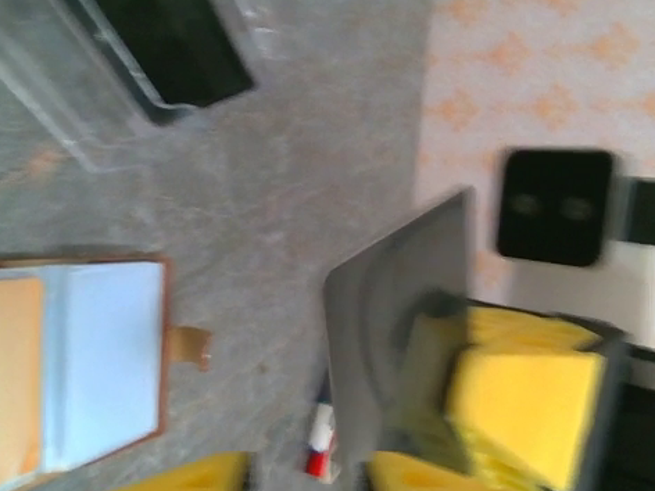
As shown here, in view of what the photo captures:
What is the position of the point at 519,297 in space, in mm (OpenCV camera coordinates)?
(73, 20, 211)

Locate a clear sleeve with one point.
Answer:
[96,96]

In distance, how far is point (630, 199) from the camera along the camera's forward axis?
0.622 ft

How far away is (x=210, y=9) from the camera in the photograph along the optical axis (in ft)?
0.726

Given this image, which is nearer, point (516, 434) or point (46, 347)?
point (516, 434)

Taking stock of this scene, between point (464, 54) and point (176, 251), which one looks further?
point (464, 54)

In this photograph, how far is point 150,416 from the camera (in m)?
0.294

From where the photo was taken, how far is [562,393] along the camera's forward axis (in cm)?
12.8

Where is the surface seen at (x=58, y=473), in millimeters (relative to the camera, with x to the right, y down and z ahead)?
(-127, 108, 246)

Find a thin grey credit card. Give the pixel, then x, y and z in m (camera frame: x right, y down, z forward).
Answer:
(397, 315), at (0.014, 0.014, 0.109)

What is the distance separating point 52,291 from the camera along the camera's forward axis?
0.231 metres

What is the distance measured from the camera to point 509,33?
0.754 m

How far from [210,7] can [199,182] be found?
12.9cm

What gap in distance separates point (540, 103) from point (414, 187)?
0.196m

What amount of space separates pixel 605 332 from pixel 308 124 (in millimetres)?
330

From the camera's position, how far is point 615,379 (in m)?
0.150

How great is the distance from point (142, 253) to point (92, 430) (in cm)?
9.5

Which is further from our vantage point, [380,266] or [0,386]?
[0,386]

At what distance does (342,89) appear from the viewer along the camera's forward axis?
506 millimetres
